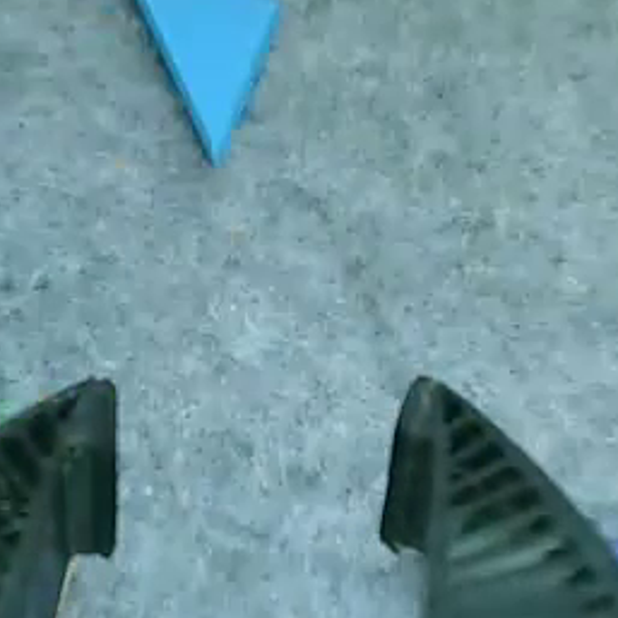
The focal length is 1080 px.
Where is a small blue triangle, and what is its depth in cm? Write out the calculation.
Location: (210, 27)
Edges: (167, 62), (278, 11)
Apparent span = sqrt((278 - 167)^2 + (62 - 11)^2) = 122 px
Real span: about 2.4 cm
Depth = focal length * real span / apparent span = 1080 * 2.4 / 122 = 21.2 cm
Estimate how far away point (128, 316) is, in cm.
20.1
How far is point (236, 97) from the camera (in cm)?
20.6
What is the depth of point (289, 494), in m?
0.19
